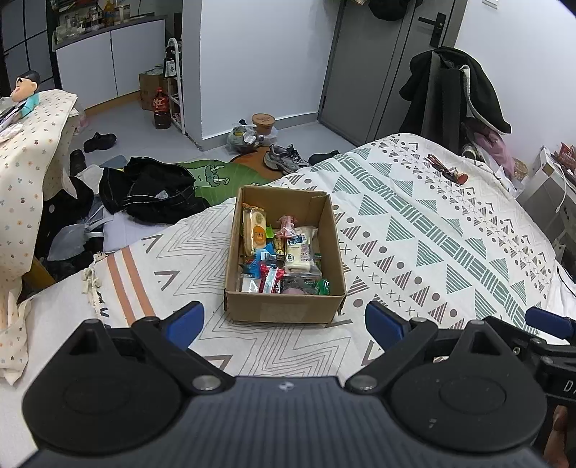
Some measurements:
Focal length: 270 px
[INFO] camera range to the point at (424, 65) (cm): 83
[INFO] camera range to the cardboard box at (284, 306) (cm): 33
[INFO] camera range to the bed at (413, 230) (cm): 54
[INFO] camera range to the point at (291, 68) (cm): 137
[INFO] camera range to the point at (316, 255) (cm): 46
